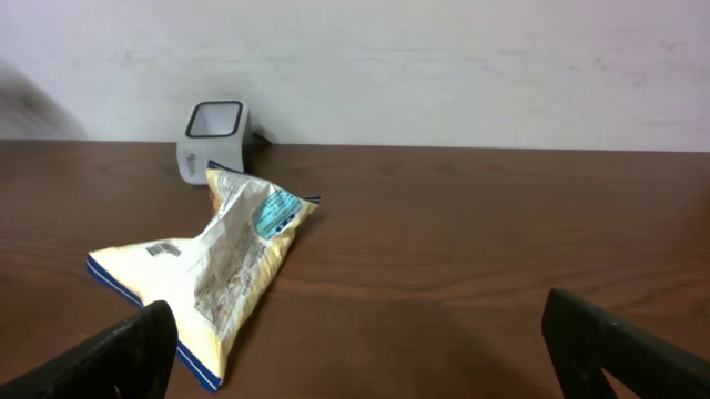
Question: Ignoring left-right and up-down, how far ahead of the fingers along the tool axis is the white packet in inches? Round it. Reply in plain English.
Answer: To be level with the white packet, the gripper must still advance 7 inches.

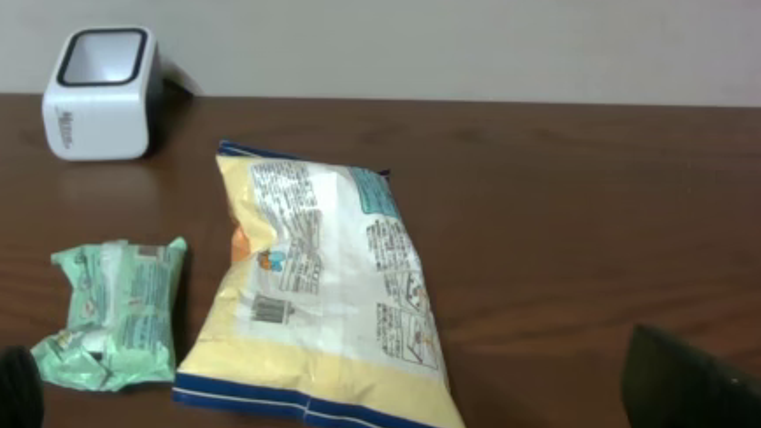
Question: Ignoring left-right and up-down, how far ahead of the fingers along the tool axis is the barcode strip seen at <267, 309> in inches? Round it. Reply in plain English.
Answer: To be level with the barcode strip seen at <267, 309>, the gripper must still advance 6 inches.

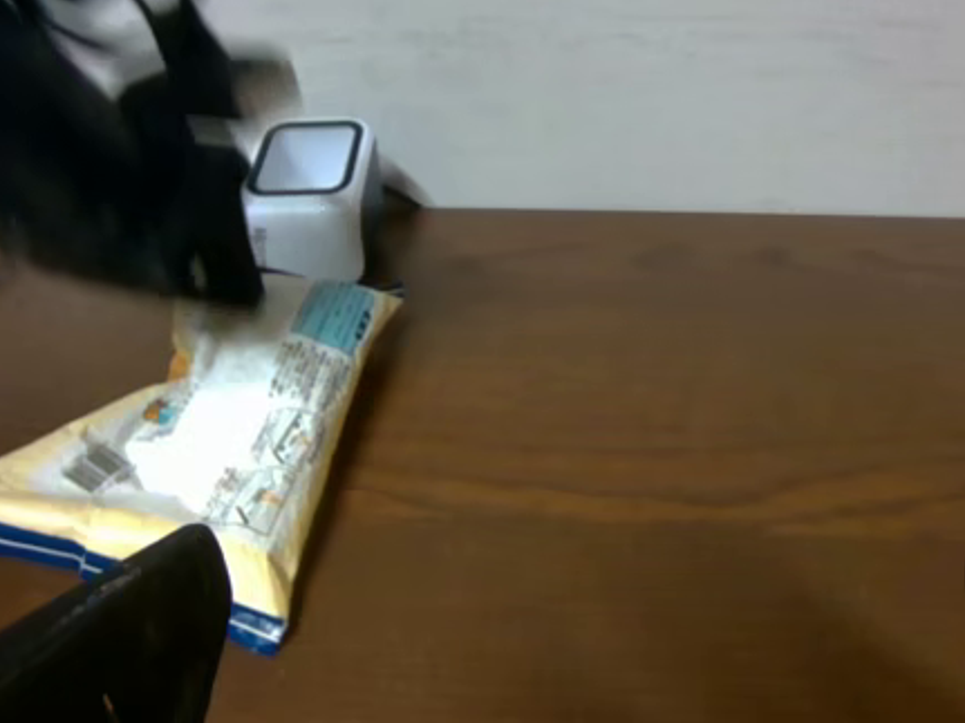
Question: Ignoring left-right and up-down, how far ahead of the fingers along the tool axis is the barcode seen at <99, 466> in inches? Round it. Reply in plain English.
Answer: To be level with the barcode seen at <99, 466>, the gripper must still advance 7 inches.

